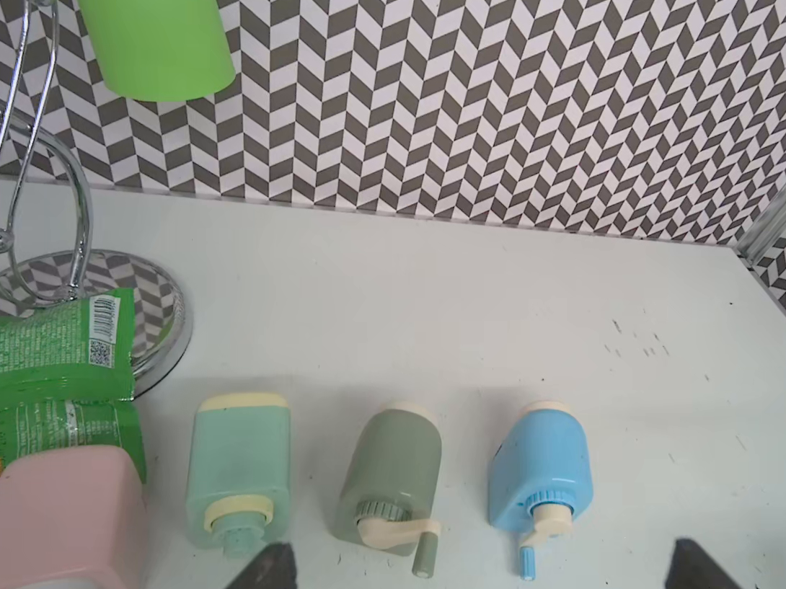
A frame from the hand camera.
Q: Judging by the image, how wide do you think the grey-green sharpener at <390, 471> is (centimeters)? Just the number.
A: 5.4
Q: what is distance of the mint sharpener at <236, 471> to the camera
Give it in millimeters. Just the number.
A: 271
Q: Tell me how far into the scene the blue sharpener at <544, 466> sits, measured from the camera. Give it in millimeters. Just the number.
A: 335
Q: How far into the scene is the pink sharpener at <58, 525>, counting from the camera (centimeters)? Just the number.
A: 23.2
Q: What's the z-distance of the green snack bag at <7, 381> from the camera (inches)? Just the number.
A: 11.2
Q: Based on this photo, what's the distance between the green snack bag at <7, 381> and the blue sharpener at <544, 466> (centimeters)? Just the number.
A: 33.4
